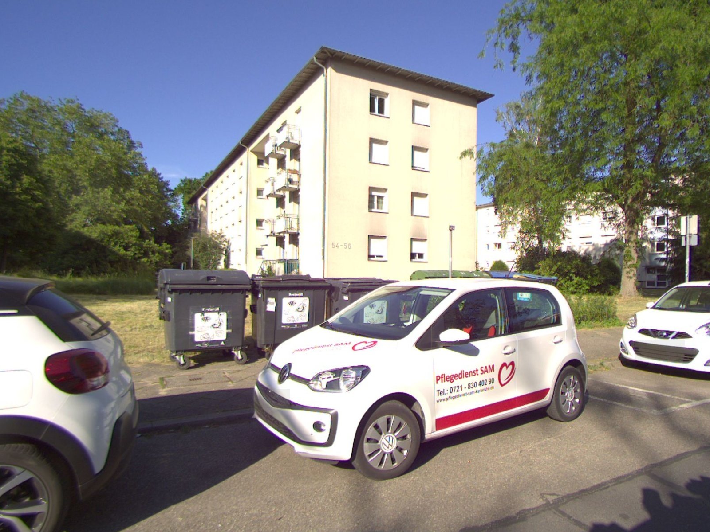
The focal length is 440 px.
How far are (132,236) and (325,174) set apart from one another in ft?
54.8

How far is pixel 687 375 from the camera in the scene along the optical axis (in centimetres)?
656

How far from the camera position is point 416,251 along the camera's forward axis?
27.7 metres

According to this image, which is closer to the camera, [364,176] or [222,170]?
[364,176]

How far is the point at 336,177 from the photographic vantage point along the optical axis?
24.6 meters

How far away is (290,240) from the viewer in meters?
29.7

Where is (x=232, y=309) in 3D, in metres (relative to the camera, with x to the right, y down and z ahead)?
(-1.90, 0.65, 6.93)

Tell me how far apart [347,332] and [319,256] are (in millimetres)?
21015

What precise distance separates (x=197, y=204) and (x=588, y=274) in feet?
197

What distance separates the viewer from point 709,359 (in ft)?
20.2

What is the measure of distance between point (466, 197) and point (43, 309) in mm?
28335

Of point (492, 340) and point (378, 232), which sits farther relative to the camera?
point (378, 232)

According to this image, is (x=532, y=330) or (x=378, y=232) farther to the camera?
(x=378, y=232)

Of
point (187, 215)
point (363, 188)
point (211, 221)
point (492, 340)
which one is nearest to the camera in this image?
point (492, 340)

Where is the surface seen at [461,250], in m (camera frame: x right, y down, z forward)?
(7.12, -1.02, 28.75)

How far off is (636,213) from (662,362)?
1512cm

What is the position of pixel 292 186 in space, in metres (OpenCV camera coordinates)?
(-4.09, -5.02, 29.15)

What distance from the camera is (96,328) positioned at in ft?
9.95

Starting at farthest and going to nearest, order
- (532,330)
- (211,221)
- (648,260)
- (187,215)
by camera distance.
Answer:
(187,215) → (211,221) → (648,260) → (532,330)

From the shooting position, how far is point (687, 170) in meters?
20.4

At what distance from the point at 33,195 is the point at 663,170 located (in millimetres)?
45450

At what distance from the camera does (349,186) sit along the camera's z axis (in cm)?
2500

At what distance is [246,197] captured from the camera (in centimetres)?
4073
